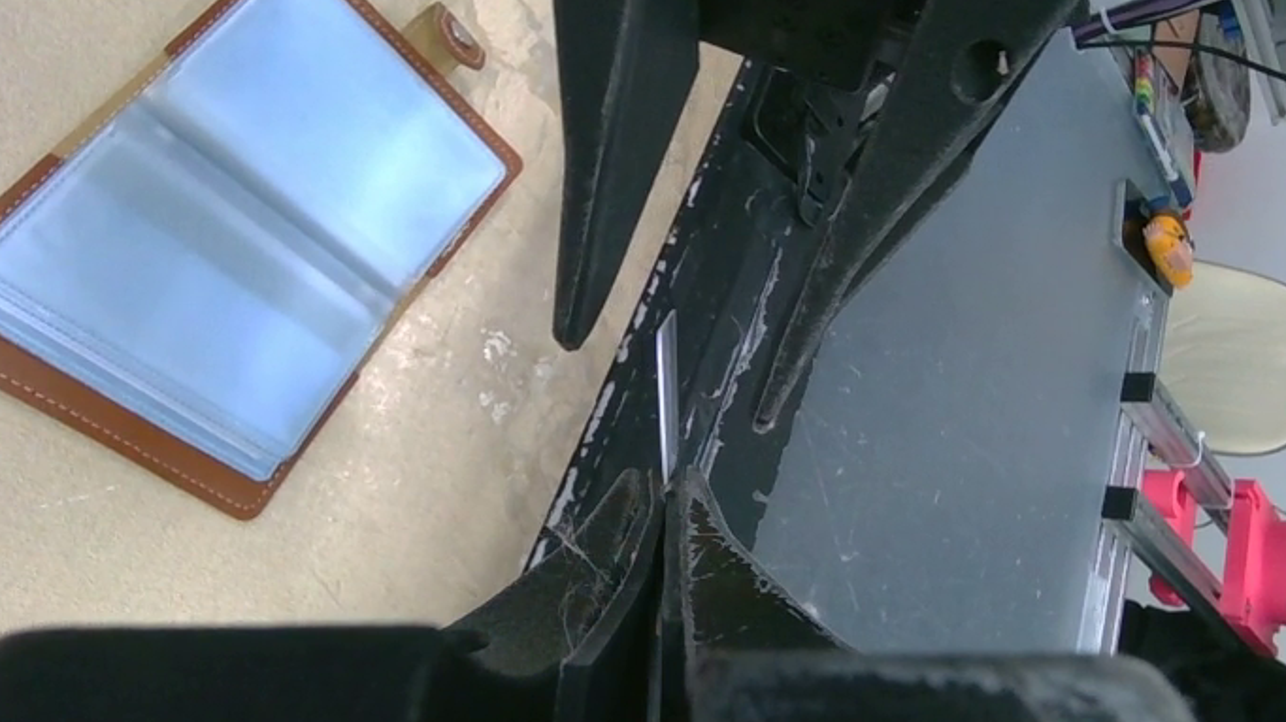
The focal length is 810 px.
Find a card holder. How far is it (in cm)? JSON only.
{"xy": [170, 293], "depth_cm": 23.1}
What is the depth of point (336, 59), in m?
0.26
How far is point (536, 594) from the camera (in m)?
0.09
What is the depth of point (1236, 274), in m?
1.69
